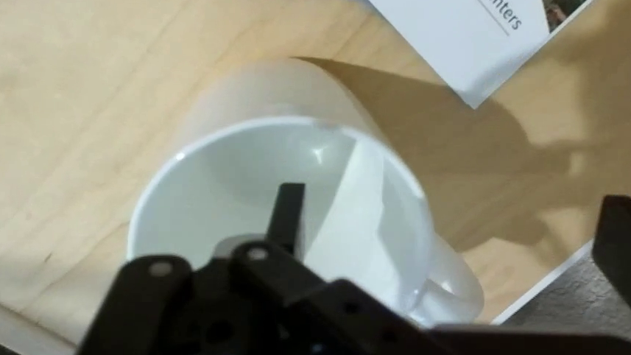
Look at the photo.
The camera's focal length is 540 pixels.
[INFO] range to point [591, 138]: 10.8in.
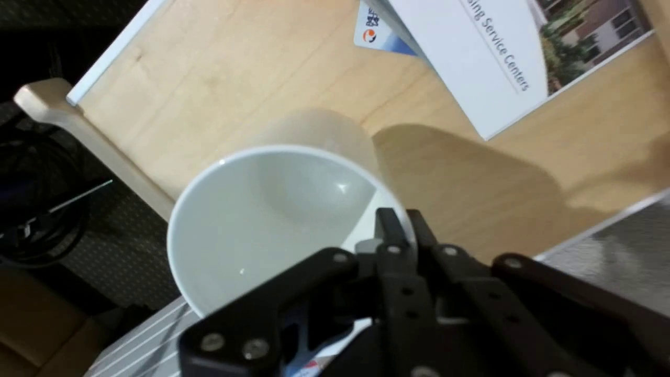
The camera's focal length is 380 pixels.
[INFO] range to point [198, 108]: 11.5in.
